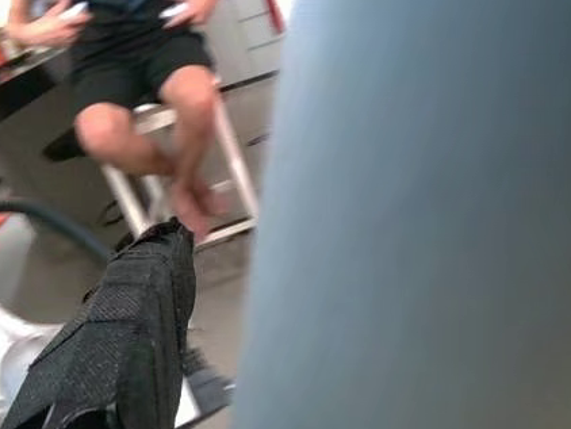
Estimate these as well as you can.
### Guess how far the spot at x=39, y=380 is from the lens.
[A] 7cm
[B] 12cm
A

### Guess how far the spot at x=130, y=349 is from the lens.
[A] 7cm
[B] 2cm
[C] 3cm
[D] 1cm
A

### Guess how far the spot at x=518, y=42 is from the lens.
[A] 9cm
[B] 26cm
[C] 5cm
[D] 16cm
C

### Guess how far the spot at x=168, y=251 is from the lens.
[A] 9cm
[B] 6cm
A

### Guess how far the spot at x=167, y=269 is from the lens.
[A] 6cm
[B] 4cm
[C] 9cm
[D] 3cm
C

